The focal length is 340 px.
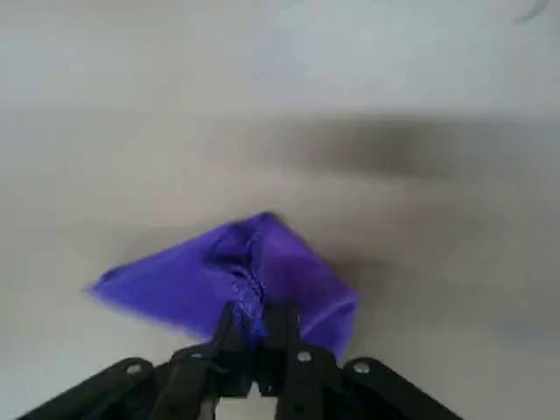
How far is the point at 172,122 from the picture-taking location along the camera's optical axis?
0.718 ft

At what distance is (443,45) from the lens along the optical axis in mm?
166

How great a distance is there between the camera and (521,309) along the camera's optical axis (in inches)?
7.90

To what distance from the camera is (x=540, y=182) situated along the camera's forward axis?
175 mm

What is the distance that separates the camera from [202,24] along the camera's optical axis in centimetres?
19.3

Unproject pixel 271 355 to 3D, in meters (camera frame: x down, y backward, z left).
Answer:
(0.047, -0.111, 0.004)

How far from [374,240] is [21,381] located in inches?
16.44

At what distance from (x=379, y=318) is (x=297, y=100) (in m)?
0.151

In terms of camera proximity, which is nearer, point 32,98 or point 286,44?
point 286,44

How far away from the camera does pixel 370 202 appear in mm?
203

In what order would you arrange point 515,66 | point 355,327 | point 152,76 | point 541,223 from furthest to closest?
point 355,327
point 152,76
point 541,223
point 515,66

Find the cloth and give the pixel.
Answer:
(237, 276)

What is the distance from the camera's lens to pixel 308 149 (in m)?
0.202

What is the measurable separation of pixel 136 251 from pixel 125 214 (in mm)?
30

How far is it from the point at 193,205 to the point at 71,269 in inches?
5.63

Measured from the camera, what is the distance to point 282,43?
18.5 centimetres

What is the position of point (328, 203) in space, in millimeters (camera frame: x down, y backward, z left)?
(-6, -210, -28)
